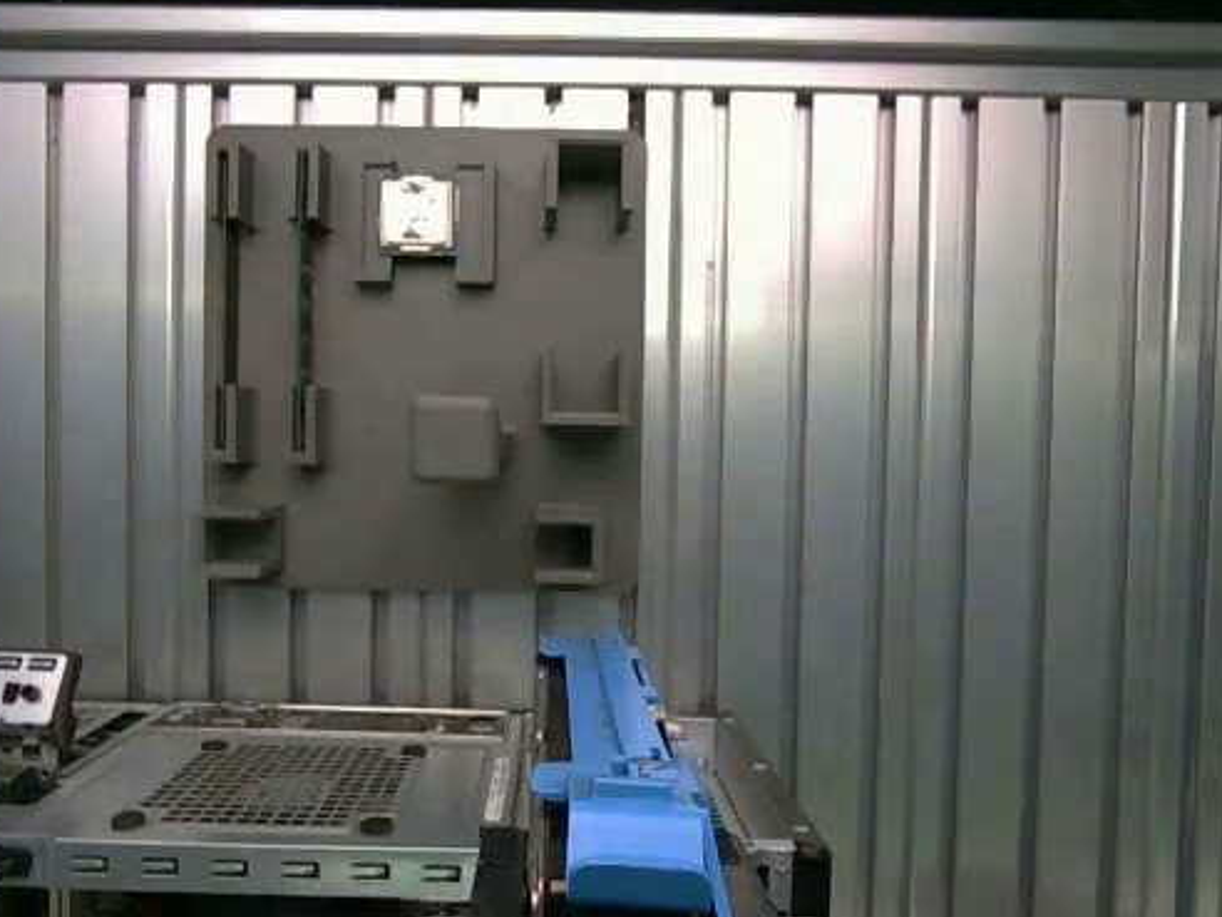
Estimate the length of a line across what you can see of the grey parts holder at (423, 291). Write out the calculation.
True size ≈ 21.7 cm
Opposite edges: (422, 591), (426, 131)
Size in pixels = √((426 - 422)² + (591 - 131)²) = 460 px
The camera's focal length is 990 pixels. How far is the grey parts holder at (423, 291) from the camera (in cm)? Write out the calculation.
Distance from the camera = focal length × true size / size in pixels = 990 × 21.7 / 460 = 46.7 cm
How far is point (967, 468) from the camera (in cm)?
47.6
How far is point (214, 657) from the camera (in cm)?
47.9
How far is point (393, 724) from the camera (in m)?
0.44
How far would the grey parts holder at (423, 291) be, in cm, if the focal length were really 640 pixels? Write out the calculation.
Distance from the camera = focal length × true size / size in pixels = 640 × 21.7 / 460 = 30.2 cm
